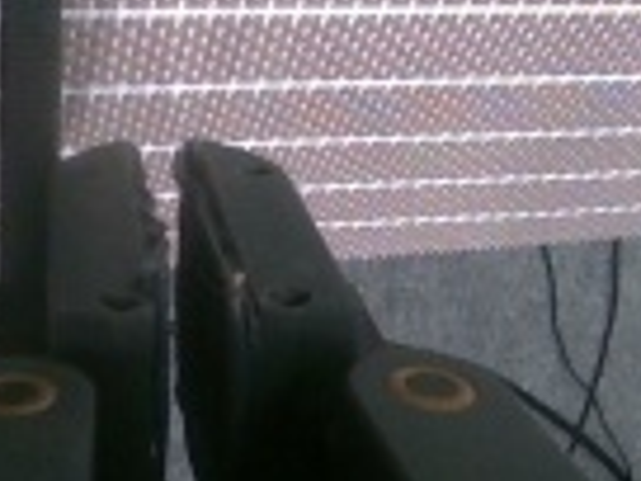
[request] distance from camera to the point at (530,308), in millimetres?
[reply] 1104 millimeters
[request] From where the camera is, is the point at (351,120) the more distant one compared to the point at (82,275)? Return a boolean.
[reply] True
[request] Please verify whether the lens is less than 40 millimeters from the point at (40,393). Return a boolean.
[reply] False
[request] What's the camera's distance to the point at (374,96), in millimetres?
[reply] 148 millimeters
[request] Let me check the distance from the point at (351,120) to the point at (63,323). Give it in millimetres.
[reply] 82 millimeters
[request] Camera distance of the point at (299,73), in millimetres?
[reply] 140 millimeters
